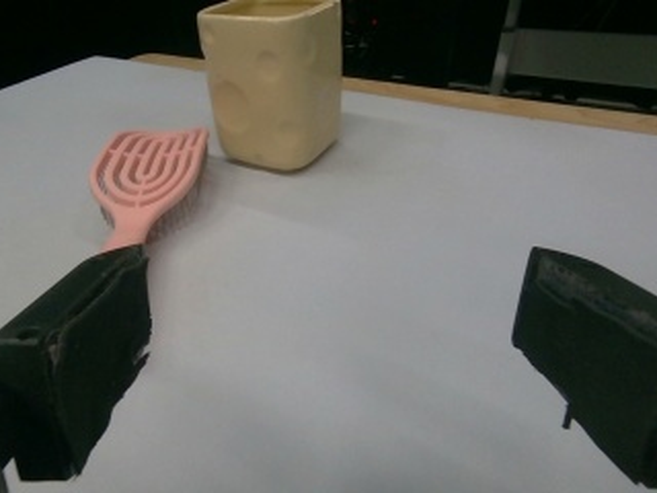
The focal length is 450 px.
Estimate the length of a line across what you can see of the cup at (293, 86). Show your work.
Real size ≈ 10.0 cm
Opposite edges: (208, 86), (341, 86)
Size in pixels = 341 - 208 = 133 px
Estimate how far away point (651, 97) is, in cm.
140.3
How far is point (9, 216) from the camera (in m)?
0.323
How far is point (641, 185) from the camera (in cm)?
29.4
